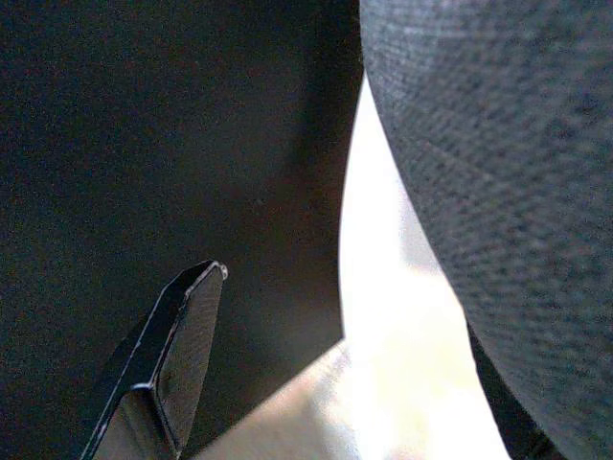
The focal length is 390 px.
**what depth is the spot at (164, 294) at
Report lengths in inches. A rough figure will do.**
3 in.

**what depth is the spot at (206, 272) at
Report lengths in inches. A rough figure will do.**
4 in.

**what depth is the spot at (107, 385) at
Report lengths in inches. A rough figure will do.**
3 in.

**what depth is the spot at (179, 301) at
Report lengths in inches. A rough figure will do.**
3 in.

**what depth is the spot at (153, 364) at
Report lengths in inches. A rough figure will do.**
3 in.

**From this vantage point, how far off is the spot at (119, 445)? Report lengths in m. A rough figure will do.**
0.06 m.

